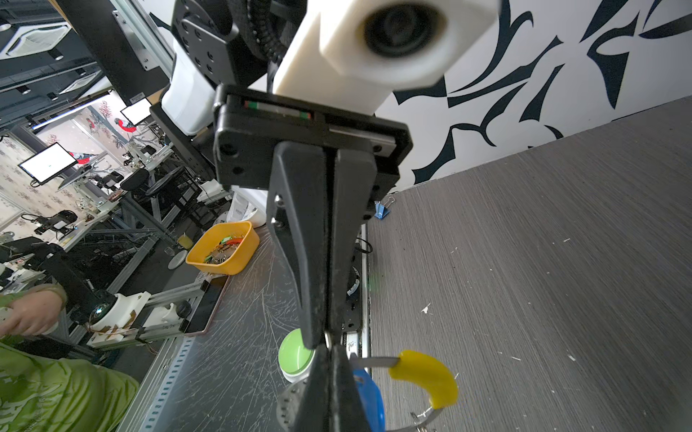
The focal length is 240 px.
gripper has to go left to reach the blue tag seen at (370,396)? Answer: no
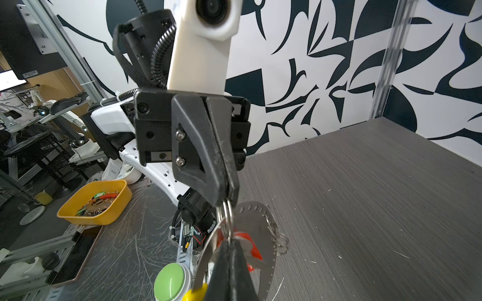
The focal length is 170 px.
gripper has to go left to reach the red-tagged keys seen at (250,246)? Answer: no
